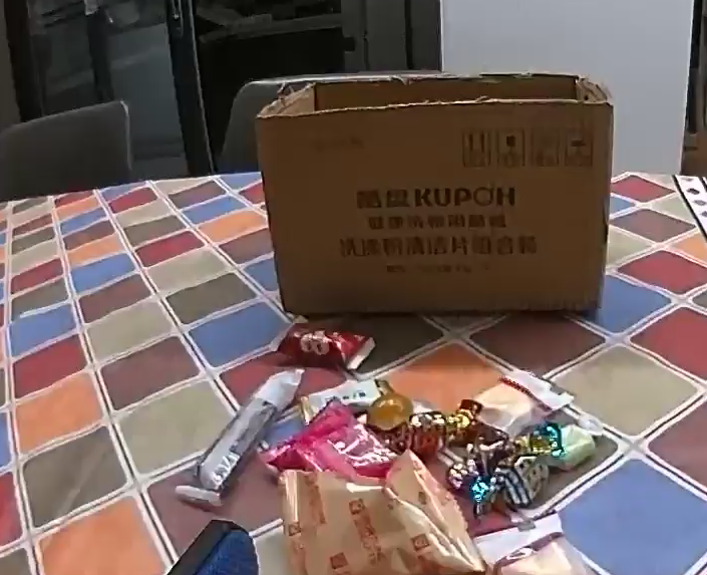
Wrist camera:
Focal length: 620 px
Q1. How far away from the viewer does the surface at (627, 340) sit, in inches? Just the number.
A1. 14.9

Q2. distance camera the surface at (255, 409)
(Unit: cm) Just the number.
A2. 35.1

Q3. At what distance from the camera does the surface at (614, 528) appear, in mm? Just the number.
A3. 251

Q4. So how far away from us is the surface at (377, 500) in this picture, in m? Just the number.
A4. 0.246

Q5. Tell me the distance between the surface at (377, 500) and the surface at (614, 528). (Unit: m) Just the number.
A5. 0.112

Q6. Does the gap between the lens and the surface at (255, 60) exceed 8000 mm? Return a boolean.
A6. False

